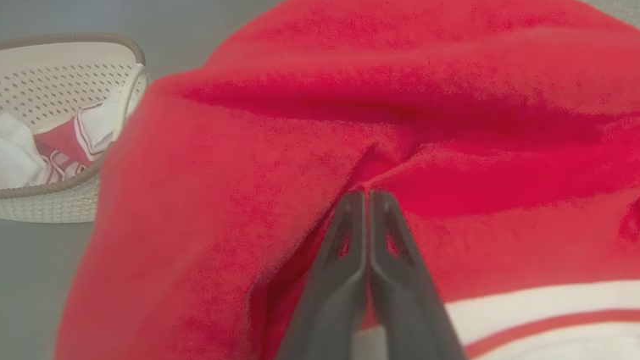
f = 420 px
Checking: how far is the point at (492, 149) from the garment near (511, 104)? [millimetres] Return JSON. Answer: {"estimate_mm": 19}
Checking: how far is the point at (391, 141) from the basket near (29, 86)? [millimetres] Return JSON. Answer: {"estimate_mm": 690}
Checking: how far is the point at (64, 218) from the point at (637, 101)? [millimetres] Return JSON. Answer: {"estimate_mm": 655}
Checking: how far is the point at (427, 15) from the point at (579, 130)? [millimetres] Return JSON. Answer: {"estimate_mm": 63}
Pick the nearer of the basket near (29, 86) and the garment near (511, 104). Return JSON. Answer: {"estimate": "garment"}
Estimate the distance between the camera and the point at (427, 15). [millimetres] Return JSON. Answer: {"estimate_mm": 137}
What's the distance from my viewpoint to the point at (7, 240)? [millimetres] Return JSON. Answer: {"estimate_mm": 640}
